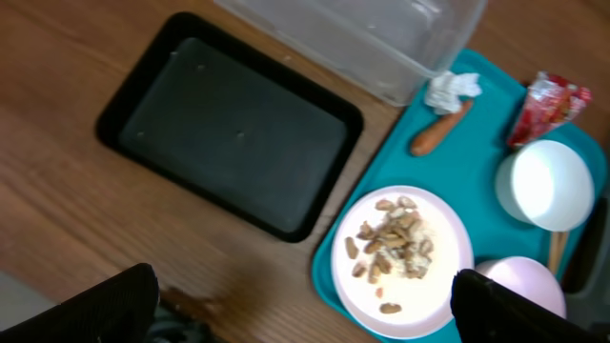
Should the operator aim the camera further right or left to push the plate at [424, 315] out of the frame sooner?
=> left
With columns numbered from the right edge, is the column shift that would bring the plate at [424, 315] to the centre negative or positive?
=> positive
